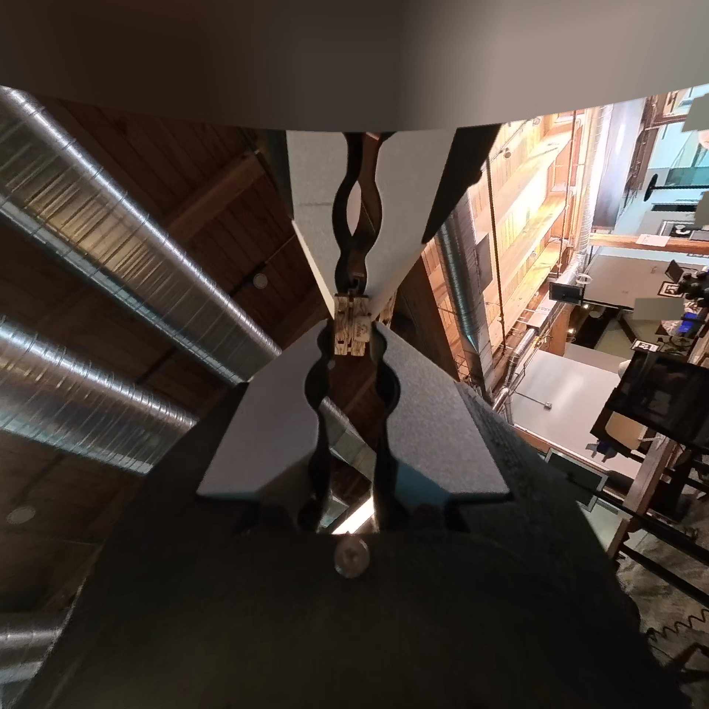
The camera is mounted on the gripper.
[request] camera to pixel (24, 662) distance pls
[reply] Around 1.70m
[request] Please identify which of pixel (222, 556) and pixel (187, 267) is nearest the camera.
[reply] Pixel (222, 556)
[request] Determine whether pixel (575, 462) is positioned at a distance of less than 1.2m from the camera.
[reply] No
